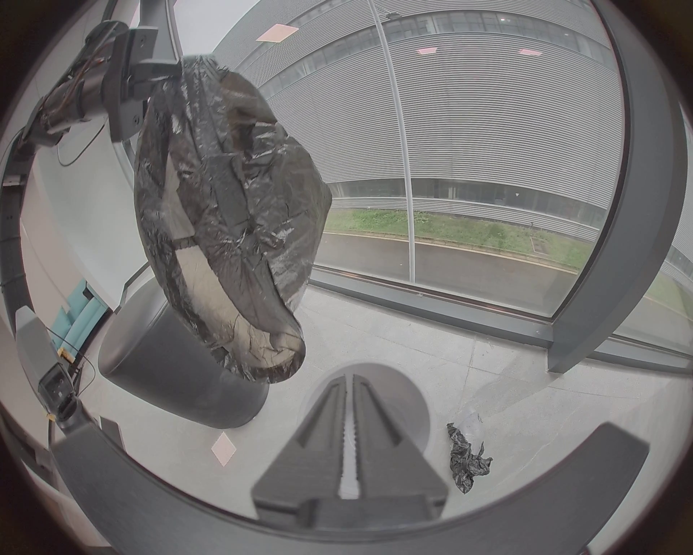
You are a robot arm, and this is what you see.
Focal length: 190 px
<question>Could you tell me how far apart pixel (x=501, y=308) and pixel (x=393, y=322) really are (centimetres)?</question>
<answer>About 37.8 cm</answer>
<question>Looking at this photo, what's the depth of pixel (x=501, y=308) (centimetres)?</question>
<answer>About 50.8 cm</answer>
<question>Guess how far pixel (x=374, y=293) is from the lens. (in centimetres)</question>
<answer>About 71.1 cm</answer>
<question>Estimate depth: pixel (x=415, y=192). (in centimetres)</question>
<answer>About 45.1 cm</answer>
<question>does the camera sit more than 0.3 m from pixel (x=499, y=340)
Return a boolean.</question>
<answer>True</answer>
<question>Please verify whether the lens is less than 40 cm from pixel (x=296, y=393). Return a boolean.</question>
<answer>False</answer>
